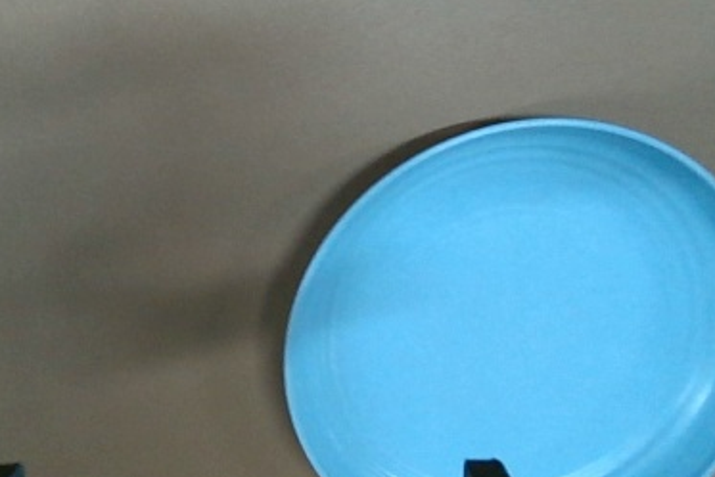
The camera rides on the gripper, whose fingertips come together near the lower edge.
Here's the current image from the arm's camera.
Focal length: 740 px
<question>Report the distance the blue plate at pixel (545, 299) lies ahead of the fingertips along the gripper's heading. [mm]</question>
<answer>The blue plate at pixel (545, 299) is 147 mm ahead.</answer>
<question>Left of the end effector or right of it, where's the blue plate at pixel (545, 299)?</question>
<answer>Right for the blue plate at pixel (545, 299).</answer>
